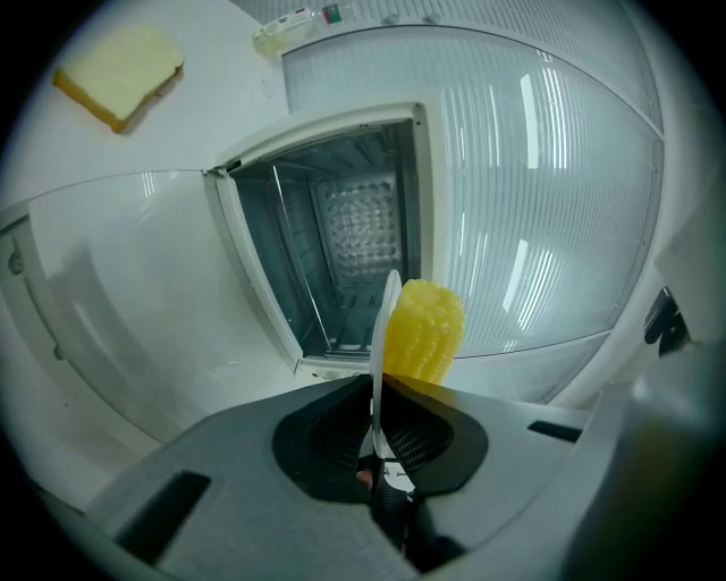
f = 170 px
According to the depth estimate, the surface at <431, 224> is 152mm from the camera.
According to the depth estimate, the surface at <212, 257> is 171mm from the camera.
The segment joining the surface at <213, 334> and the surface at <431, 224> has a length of 280mm.
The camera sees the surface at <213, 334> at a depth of 167mm.
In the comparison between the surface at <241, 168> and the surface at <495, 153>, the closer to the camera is the surface at <241, 168>.
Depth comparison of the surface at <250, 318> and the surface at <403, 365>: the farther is the surface at <250, 318>.
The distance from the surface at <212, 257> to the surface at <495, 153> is 580mm.
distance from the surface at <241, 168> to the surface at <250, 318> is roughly 206mm
